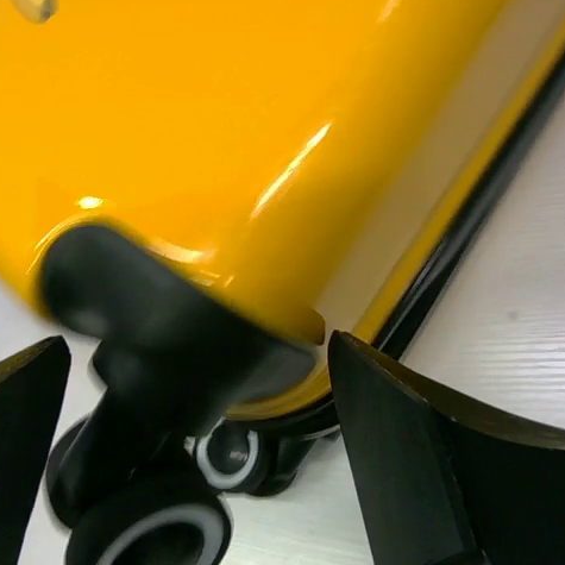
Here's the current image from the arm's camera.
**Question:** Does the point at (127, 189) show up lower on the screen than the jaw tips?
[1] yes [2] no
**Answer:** 2

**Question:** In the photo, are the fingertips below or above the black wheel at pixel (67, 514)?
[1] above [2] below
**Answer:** 1

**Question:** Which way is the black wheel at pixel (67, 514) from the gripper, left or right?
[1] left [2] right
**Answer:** 1

